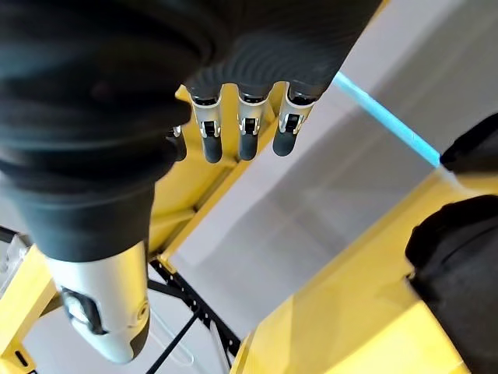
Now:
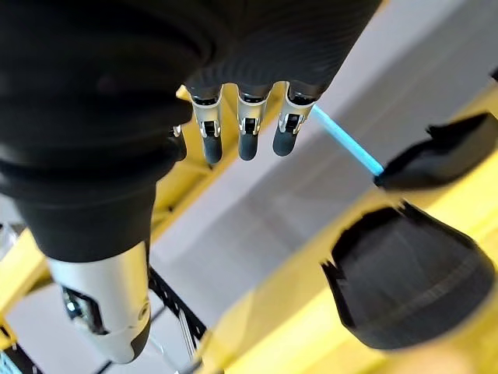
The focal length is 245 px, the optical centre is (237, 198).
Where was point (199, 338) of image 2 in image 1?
[234, 353]
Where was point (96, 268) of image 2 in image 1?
on the gripper
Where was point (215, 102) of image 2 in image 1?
on the gripper
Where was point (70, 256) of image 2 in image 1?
on the gripper
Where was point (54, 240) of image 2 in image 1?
on the gripper
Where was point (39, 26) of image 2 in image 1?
on the gripper
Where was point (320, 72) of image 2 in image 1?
on the gripper
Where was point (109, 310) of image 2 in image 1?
on the gripper
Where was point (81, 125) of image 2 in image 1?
on the gripper
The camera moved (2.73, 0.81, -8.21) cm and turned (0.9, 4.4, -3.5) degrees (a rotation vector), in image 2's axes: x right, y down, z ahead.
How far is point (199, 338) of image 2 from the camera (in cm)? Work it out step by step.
In image 1: (234, 353)
Lens distortion: small
Without the rotation = (234, 353) rotated by (-0.9, -4.4, 3.5) degrees = (205, 358)
Parallax in y = 358 - 338 = 20 px
Pixels from centre = 358 - 198 = 160 px
Depth = (focal length * move down - pixels from centre * move ahead) / parallax = (245 * 0.81 - 160 * (-8.21)) / 20 = (198.45 - (-1313.6)) / 20 = 1512.05 / 20 = 75.6 cm
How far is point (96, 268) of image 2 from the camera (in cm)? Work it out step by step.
In image 1: it moves with the camera, so can't triangulate
Depth ≈ 7.0 cm
